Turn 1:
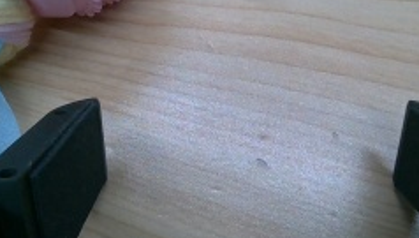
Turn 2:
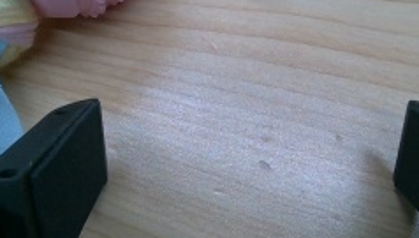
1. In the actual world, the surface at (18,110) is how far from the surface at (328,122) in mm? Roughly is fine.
About 90 millimetres, straight-line.
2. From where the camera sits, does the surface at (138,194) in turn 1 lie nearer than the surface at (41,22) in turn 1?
Yep
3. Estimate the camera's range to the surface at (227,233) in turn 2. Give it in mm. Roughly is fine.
96 millimetres from the camera.
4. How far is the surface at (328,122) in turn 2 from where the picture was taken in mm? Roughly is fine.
The camera is 108 millimetres from the surface at (328,122) in turn 2.
